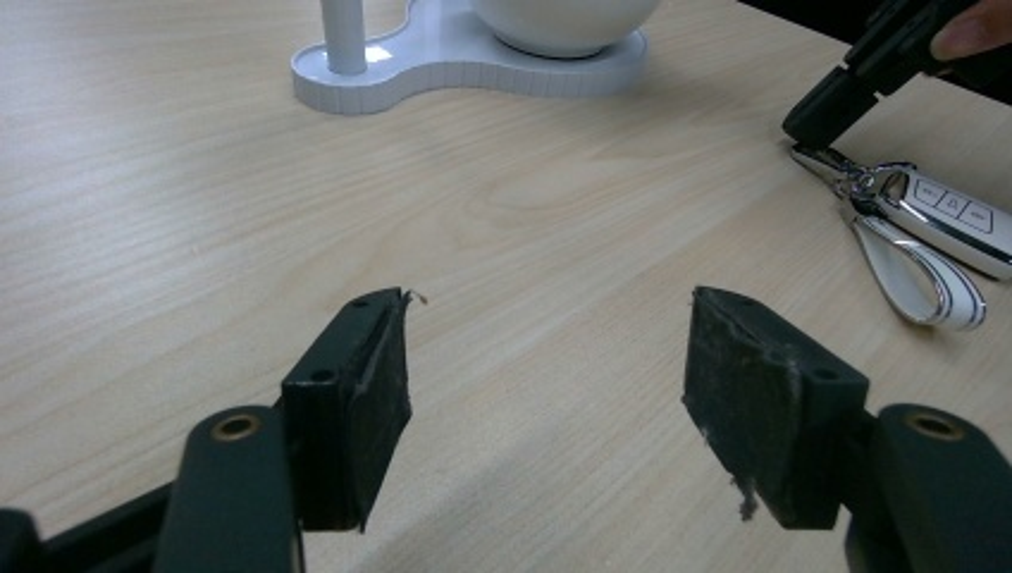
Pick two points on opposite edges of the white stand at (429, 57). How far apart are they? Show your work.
True size: about 21.4 cm
Opposite edges: (294, 57), (643, 57)
Size in the image = 643 - 294 = 349 px
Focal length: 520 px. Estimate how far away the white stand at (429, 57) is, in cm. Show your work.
Depth = focal length * true size / size in the image = 520 * 21.4 / 349 = 31.9 cm
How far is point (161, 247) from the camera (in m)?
0.19
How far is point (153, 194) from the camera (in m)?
0.21
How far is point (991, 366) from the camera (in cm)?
19.8
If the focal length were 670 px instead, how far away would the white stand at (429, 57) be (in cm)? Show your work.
Depth = focal length * true size / size in the image = 670 * 21.4 / 349 = 41.1 cm
